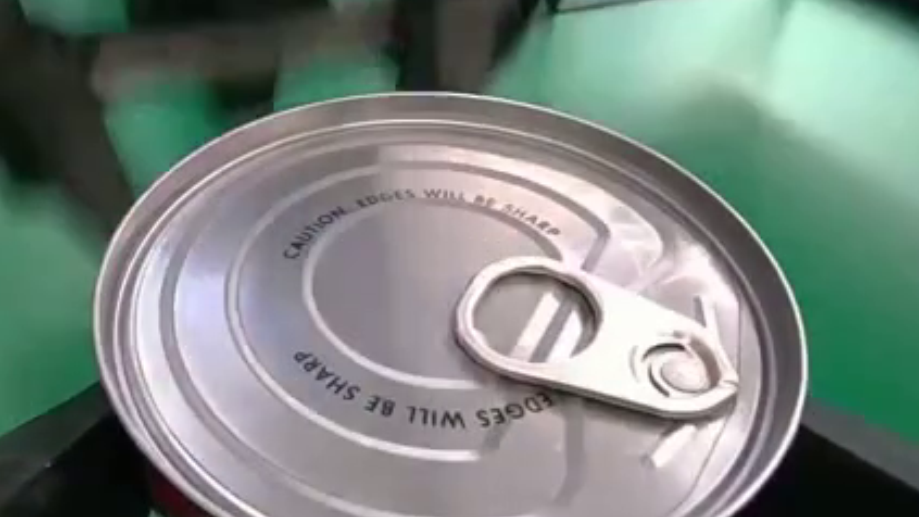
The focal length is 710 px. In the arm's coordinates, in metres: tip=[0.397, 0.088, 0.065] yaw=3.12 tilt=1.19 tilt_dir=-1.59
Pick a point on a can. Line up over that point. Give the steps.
Can: at (446, 383)
Where the gripper would land: (444, 406)
Error right in the image ≈ -0.003 m
Error up in the image ≈ -0.017 m, after correcting for the viewing angle (in raw pixels, the point is above the landing spot)
Image right, in the arm's axes = (cos(yaw), sin(yaw)) = (cos(3.12), sin(3.12)) = (-1.000, 0.022)
Image up, in the arm's axes = (-sin(yaw), cos(yaw)) = (-0.022, -1.000)
Move = error right * image right + error up * image up = -0.003 * (-1.000, 0.022) + (-0.017) * (-0.022, -1.000) = (0.003, 0.017) m
Goal = tip + move = (0.397, 0.088) + (0.003, 0.017) = (0.400, 0.105) m
Length of the move = sqrt(0.003^2 + 0.017^2) = 0.017 m
Lined up already (within 0.02 m)? 0.017 < 0.02, so yes
